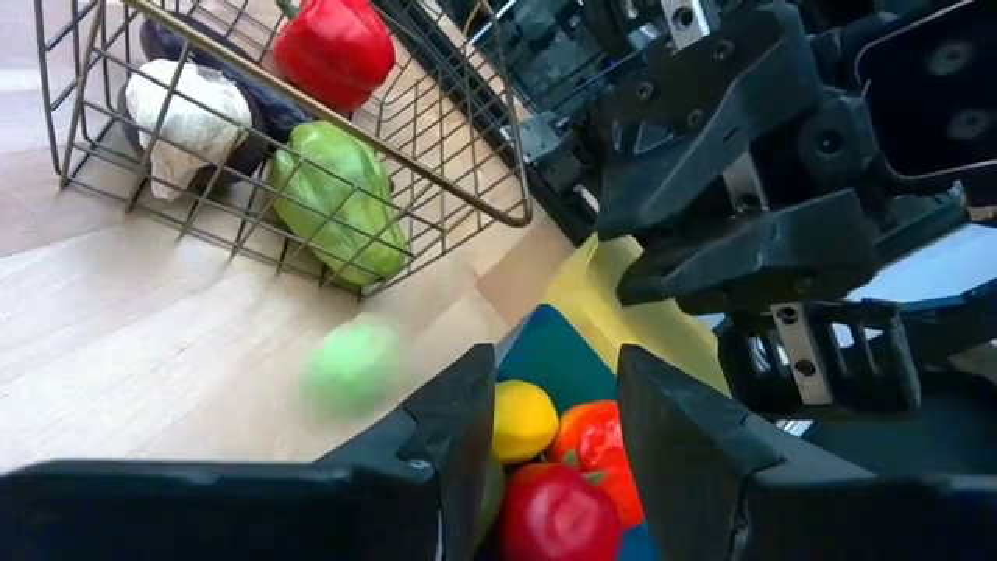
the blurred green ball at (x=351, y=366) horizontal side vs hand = Left.
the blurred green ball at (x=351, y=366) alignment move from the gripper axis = 3.8 inches left / 3.4 inches down.
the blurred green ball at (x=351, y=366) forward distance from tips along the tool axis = 6.2 inches.
